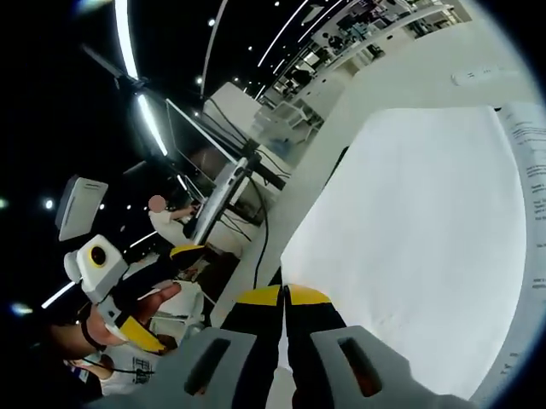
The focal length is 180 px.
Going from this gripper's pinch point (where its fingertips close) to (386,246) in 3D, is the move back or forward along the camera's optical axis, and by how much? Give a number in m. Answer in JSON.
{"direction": "forward", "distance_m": 0.023}

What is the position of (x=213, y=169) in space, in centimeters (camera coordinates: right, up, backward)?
(-21.0, 12.3, -54.0)

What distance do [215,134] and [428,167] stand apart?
15.46 inches

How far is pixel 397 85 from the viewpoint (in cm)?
28.7

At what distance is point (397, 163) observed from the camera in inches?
7.50

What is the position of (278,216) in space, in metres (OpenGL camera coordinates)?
(-0.002, -0.019, -0.413)

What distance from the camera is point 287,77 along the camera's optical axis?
3.854 metres

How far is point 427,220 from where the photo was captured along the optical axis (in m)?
0.121

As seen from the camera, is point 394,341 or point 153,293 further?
point 153,293

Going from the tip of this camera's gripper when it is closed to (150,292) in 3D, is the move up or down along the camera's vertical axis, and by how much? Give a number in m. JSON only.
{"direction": "down", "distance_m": 0.048}

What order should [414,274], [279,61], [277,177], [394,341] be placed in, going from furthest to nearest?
[279,61], [277,177], [414,274], [394,341]

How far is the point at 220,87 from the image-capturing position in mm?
3841

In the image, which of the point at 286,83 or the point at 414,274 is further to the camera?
the point at 286,83

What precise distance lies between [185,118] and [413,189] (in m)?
0.452

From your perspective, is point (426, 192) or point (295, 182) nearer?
point (426, 192)

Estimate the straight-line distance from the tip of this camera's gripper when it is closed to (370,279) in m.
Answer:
0.082

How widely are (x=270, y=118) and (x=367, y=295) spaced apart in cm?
368.4

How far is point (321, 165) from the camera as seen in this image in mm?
384

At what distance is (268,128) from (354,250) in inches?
152.29

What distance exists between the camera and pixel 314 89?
2.127 metres

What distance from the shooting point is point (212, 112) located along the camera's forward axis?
3.796m

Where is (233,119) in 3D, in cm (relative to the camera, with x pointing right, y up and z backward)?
(-109.0, 209.8, -379.2)

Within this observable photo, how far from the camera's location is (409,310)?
0.304 ft

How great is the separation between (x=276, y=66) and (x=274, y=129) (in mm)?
2335

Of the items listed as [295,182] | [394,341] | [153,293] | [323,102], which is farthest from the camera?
[323,102]

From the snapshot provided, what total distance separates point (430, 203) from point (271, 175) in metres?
0.494

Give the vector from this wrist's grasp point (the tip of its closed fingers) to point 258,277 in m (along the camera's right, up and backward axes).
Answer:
(-0.043, -0.067, -0.193)
